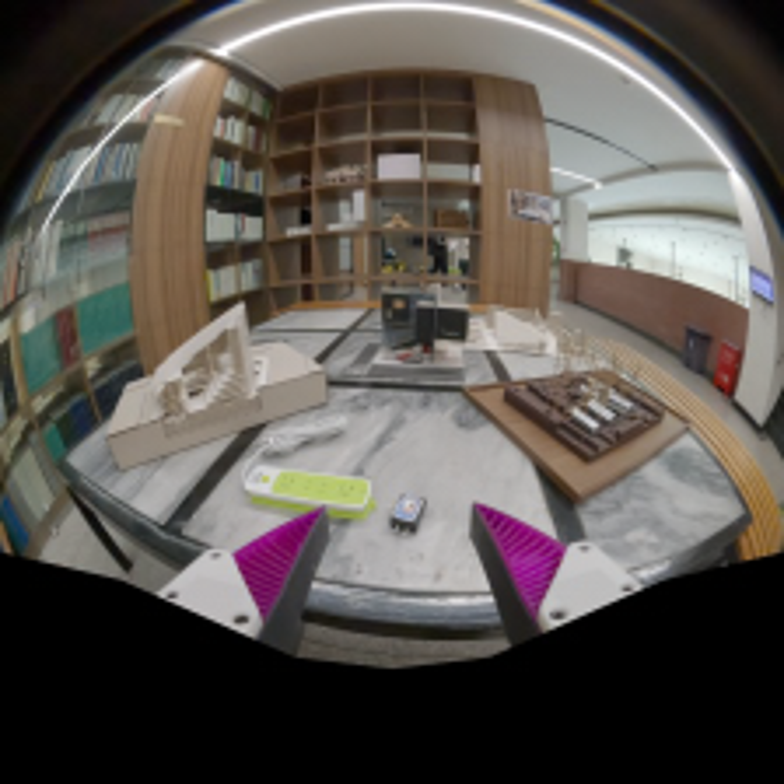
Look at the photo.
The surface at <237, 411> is 48 millimeters above the table.
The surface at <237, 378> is 120 millimeters above the table.
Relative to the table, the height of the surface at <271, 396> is 60 millimeters.
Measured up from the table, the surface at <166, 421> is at 79 millimeters.
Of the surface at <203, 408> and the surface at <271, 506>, the surface at <203, 408> is higher.
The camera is 342 millimeters above the table.
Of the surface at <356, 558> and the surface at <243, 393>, the surface at <356, 558> is lower.
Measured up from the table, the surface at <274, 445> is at 26 millimeters.
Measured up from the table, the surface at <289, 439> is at 24 millimeters.
